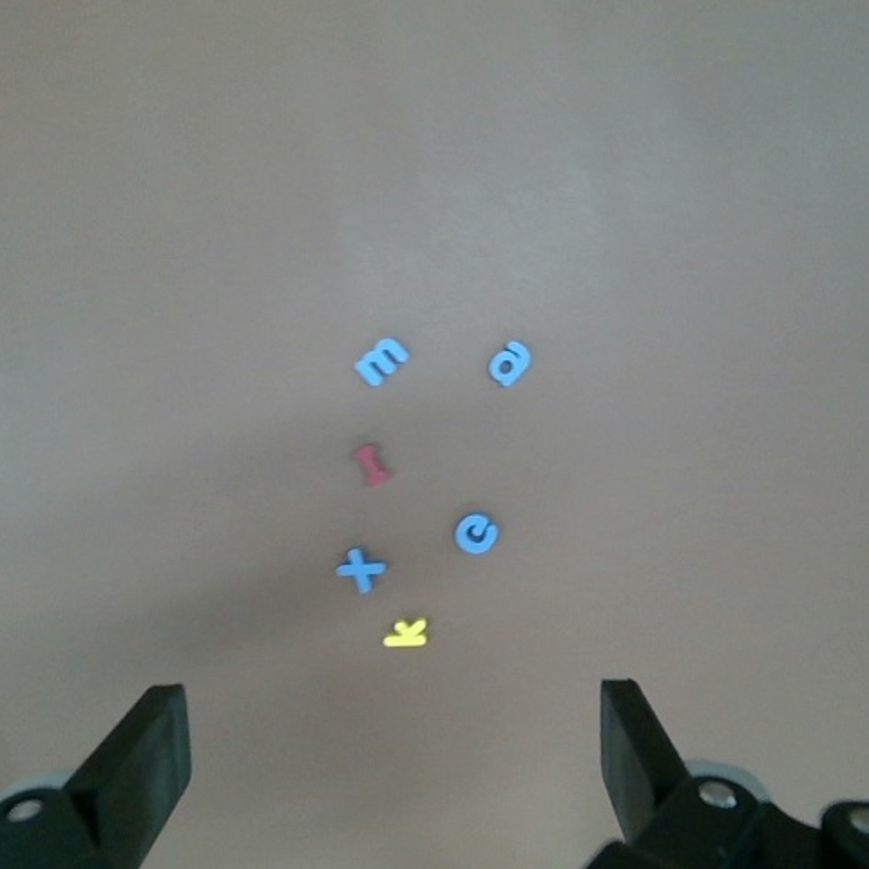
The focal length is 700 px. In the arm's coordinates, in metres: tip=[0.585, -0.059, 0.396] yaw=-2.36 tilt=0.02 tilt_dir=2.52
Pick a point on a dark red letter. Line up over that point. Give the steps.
Dark red letter: at (373, 462)
Spot straight below the gripper: (422, 444)
Gap right in the picture ≈ -0.038 m
Gap up in the picture ≈ -0.014 m
Picture right, in the arm's axes = (cos(yaw), sin(yaw)) = (cos(-2.36), sin(-2.36)) = (-0.710, -0.704)
Picture up, in the arm's axes = (-sin(yaw), cos(yaw)) = (0.704, -0.710)
Move = gap right × picture right + gap up × picture up = -0.038 × (-0.710, -0.704) + (-0.014) × (0.704, -0.710) = (0.017, 0.037) m
Goal = tip + move = (0.585, -0.059) + (0.017, 0.037) = (0.602, -0.022) m
Distance to move = √(0.017² + 0.037²) = 0.041 m
Already lined up (within 0.02 m)? 0.041 ≥ 0.02, so no
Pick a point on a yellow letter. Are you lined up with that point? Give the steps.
Yellow letter: at (406, 634)
Spot straight below the gripper: (422, 444)
Gap right in the picture ≈ -0.016 m
Gap up in the picture ≈ -0.159 m
Picture right, in the arm's axes = (cos(yaw), sin(yaw)) = (cos(-2.36), sin(-2.36)) = (-0.710, -0.704)
Picture up, in the arm's axes = (-sin(yaw), cos(yaw)) = (0.704, -0.710)
Move = gap right × picture right + gap up × picture up = -0.016 × (-0.710, -0.704) + (-0.159) × (0.704, -0.710) = (-0.101, 0.124) m
Goal = tip + move = (0.585, -0.059) + (-0.101, 0.124) = (0.484, 0.065) m
Distance to move = √((-0.101)² + 0.124²) = 0.160 m
Lined up (within 0.02 m)? 0.160 ≥ 0.02, so no
